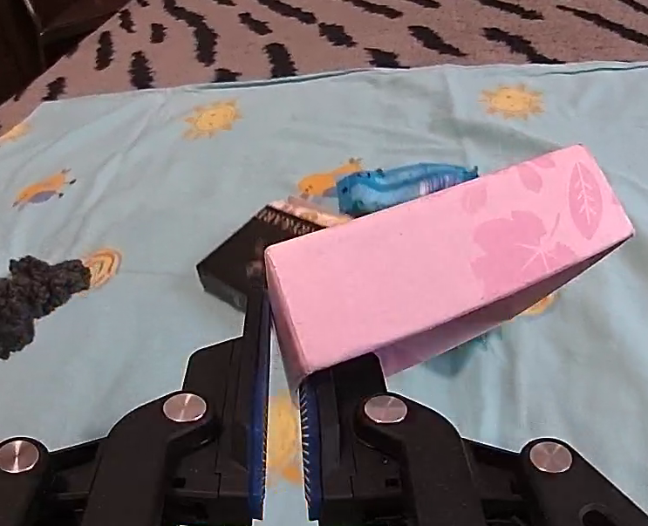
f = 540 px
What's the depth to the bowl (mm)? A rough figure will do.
I can't tell, because I don't see any bowl.
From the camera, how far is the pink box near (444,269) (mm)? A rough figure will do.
98 mm.
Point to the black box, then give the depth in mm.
(236,266), 328 mm
